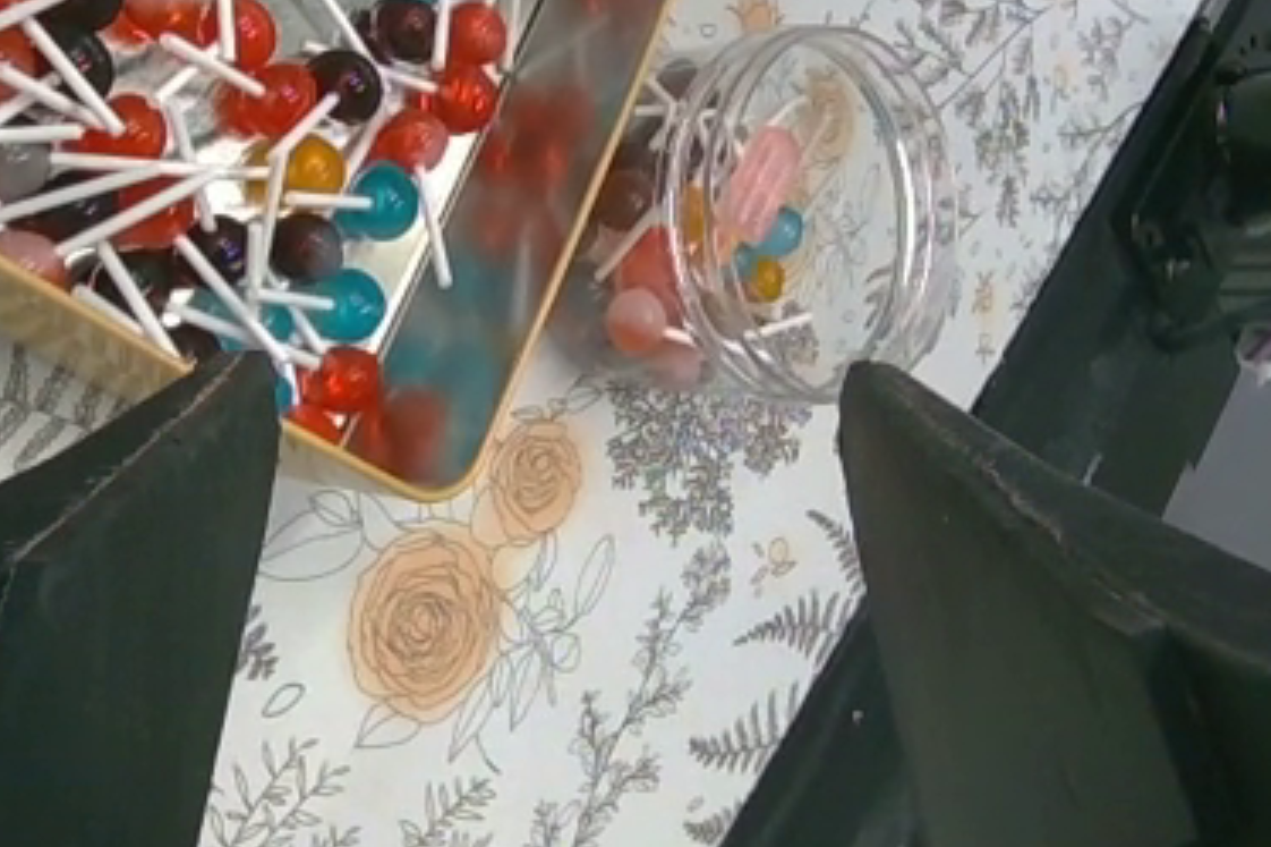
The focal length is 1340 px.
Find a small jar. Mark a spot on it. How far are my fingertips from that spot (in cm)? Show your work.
Where the fingertips would meet: at (555, 388), depth ≈ 14.9 cm
Small jar: at (773, 233), depth ≈ 32.7 cm
Forward = object depth − fingertip depth = 32.7 − 14.9 = 17.8 cm
Right of the fingertips ≈ 5.2 cm
Down from the fingertips ≈ -1.6 cm
Distance = √(forward² + right² + down²) = √(17.8² + 5.2² + (-1.6)²) = 18.6 cm
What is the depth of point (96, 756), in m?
0.10
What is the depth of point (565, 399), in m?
0.31
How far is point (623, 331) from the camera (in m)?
0.30
